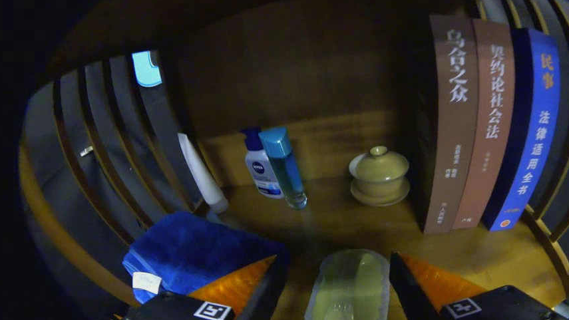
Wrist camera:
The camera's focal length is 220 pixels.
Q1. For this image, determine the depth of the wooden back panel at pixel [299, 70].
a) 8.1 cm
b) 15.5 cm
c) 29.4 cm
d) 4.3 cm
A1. c

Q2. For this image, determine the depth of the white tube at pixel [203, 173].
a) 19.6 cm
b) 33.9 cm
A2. b

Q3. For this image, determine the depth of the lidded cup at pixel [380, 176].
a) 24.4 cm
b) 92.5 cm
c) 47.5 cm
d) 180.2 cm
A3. a

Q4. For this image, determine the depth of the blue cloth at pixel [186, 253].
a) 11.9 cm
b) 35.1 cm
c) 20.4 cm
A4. c

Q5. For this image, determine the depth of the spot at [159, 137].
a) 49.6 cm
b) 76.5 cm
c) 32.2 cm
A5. c

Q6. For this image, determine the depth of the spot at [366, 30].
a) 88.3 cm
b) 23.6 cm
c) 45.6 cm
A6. b

